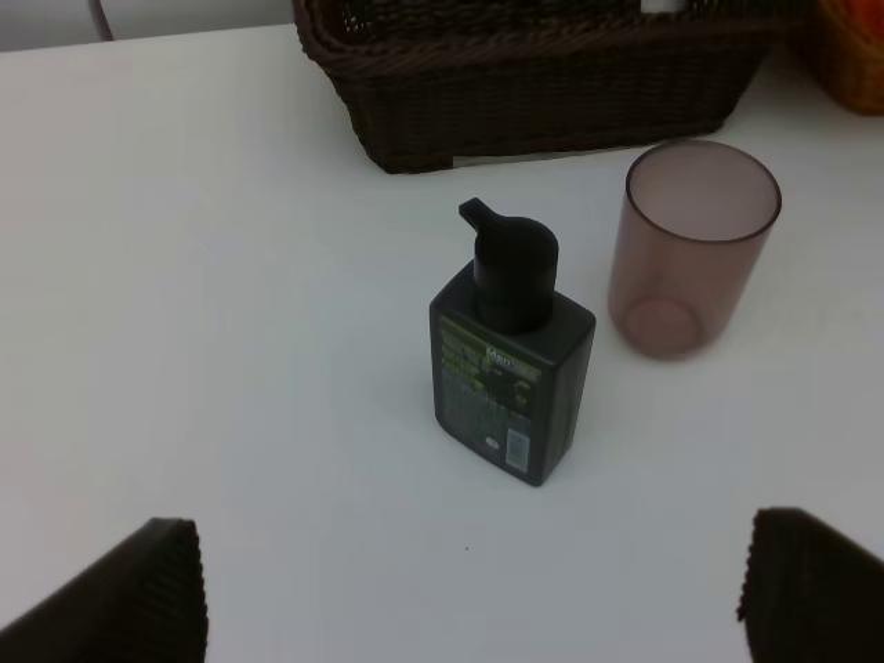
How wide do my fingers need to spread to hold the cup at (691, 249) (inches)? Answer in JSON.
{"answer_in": 2.5}
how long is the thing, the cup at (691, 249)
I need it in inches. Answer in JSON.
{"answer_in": 4.4}
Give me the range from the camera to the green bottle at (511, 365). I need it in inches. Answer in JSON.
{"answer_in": 13.0}
